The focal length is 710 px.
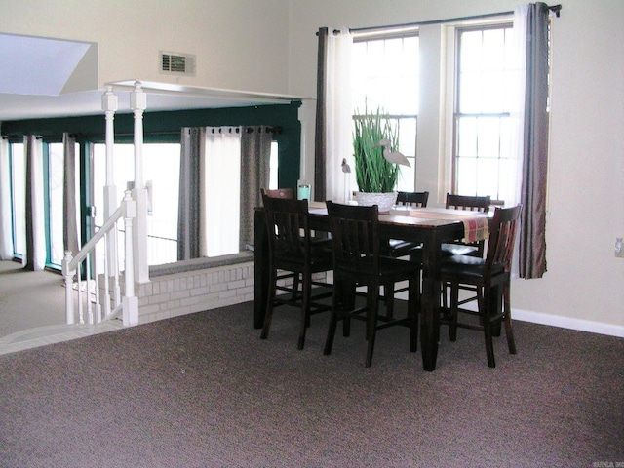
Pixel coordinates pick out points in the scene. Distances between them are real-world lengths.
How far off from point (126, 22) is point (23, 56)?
90cm

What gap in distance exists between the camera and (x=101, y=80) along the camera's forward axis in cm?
520

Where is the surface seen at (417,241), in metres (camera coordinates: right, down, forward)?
(0.62, 0.04, 4.15)

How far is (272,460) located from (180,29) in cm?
384

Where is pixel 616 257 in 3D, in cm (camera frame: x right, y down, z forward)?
(215, 17, 499)

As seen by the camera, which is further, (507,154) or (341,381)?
(507,154)

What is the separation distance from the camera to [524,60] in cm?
512

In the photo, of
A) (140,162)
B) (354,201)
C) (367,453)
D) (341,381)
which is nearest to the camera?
(367,453)

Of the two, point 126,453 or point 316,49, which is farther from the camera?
point 316,49

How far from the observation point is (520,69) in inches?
203

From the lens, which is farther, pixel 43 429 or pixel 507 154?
pixel 507 154

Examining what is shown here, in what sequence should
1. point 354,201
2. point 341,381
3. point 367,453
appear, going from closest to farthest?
point 367,453
point 341,381
point 354,201

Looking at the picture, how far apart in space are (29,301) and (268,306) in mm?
5924

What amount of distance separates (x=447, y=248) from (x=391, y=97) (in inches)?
71.7

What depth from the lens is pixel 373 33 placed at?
6.19 m

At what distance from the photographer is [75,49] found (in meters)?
5.30

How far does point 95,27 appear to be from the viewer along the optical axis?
512cm

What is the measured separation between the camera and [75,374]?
4.09 metres

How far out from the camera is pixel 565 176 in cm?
518

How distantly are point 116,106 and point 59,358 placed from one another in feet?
6.46

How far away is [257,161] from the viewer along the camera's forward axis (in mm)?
7355

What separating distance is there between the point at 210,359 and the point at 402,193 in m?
2.10

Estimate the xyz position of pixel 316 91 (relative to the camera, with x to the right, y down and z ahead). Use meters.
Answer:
(0.04, -1.33, 6.60)
